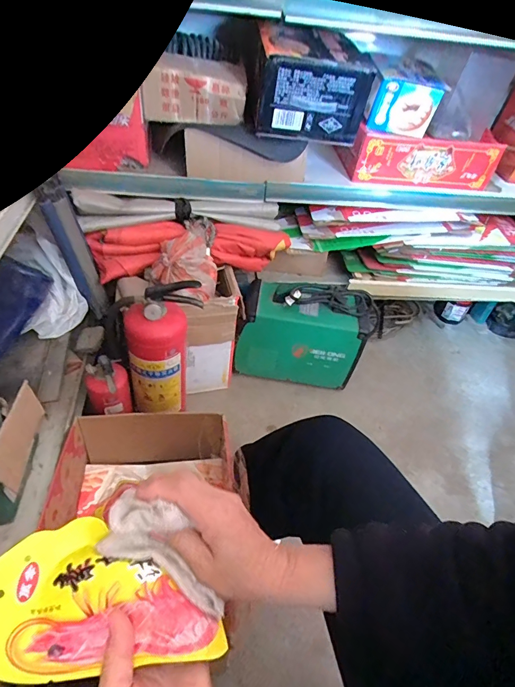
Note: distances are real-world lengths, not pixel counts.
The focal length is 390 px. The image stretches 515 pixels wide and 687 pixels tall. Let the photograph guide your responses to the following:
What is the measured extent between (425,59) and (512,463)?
1.146m

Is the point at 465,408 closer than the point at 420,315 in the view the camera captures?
Yes

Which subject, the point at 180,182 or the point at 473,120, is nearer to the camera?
the point at 180,182

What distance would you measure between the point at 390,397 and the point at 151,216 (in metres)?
0.854

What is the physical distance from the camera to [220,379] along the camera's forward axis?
3.697 feet

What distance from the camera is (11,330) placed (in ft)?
2.622

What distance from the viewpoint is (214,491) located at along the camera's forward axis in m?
0.319

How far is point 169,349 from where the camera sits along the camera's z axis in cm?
79.9

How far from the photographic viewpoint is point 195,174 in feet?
3.263

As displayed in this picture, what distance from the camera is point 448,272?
124.0cm

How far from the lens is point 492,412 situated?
1183mm

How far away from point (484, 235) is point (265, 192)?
27.40 inches

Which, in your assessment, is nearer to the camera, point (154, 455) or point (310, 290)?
point (154, 455)

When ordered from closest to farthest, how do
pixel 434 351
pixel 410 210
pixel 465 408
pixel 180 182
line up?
pixel 180 182, pixel 410 210, pixel 465 408, pixel 434 351

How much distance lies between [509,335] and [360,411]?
771 millimetres

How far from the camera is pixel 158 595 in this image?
11.43 inches

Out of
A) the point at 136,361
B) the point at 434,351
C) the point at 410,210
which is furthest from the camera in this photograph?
the point at 434,351

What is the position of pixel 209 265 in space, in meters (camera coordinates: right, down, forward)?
(-0.113, -0.185, 0.912)

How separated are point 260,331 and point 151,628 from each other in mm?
805

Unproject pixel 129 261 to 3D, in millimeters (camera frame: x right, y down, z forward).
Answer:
(-307, -196, 926)

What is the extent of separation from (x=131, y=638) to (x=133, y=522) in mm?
73

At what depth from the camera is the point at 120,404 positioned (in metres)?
0.877

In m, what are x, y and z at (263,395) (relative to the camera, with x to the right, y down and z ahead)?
(0.017, 0.154, 1.144)
